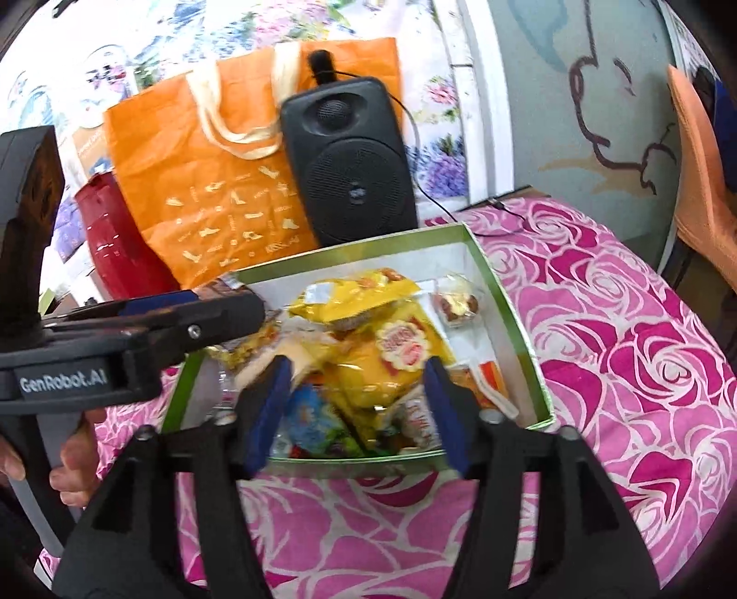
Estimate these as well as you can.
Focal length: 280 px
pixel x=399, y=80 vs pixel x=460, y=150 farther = Pixel x=460, y=150
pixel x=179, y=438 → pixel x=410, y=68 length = 46.5 cm
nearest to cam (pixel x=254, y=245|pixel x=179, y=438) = Pixel x=179, y=438
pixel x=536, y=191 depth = 41.4 cm
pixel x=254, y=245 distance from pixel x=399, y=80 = 31.4 cm
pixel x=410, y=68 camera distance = 31.6 cm
